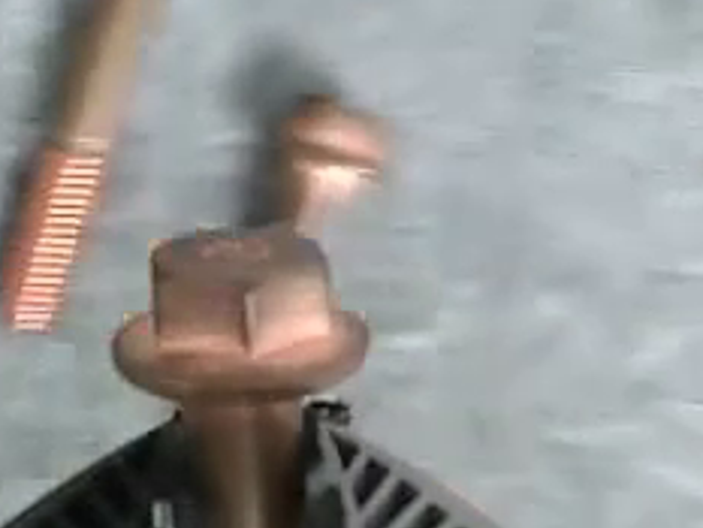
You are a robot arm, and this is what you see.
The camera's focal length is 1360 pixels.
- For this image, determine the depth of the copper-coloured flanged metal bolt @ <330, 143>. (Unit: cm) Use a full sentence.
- The copper-coloured flanged metal bolt @ <330, 143> appears at a camera distance of 20 cm.
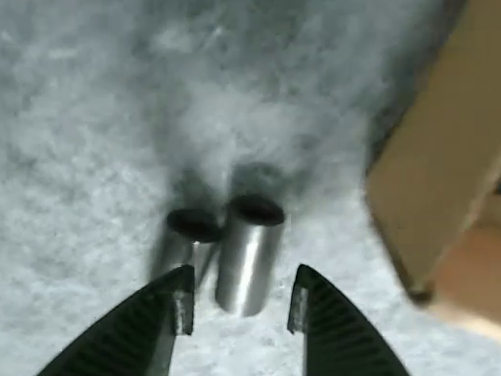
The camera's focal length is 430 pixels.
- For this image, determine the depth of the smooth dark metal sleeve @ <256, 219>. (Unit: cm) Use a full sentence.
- The smooth dark metal sleeve @ <256, 219> appears at a camera distance of 13 cm.
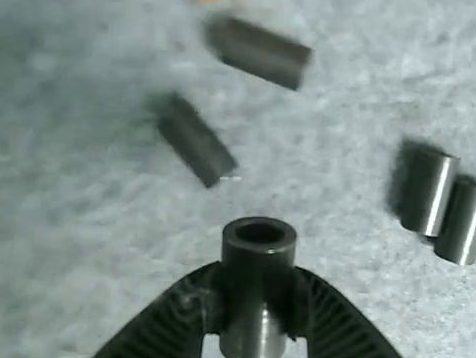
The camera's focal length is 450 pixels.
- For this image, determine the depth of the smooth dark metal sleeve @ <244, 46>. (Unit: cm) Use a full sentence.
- The smooth dark metal sleeve @ <244, 46> appears at a camera distance of 17 cm.
